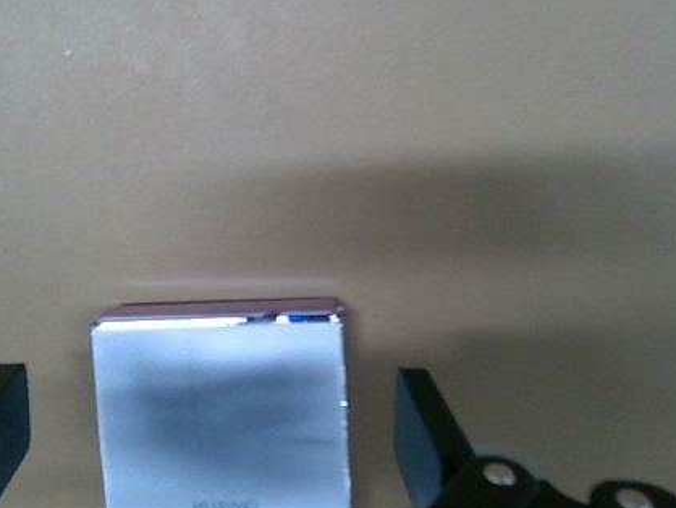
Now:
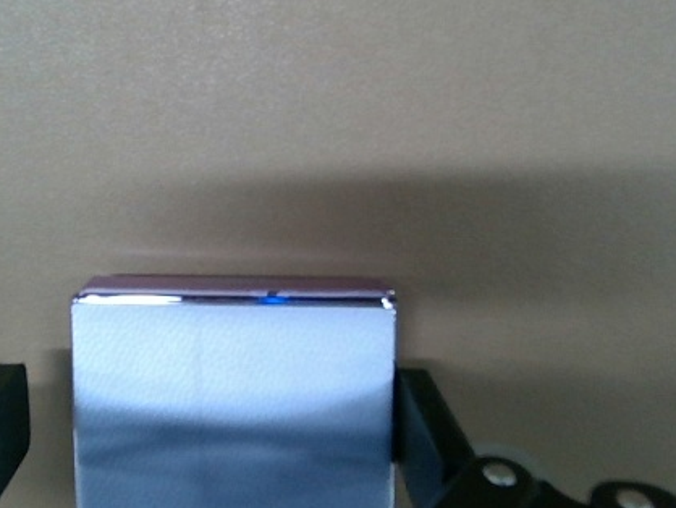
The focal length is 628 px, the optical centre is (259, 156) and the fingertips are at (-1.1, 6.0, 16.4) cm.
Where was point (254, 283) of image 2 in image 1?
[237, 307]
